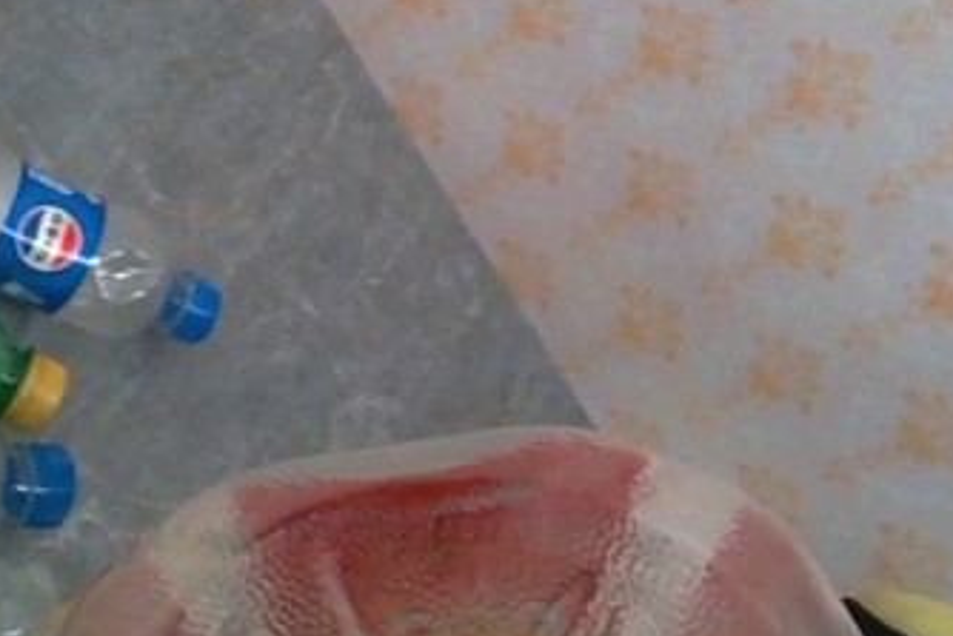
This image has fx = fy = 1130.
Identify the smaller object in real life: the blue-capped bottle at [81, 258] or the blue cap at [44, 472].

blue cap

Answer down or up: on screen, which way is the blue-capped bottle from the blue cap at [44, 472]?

up

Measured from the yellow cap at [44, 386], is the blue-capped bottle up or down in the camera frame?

up

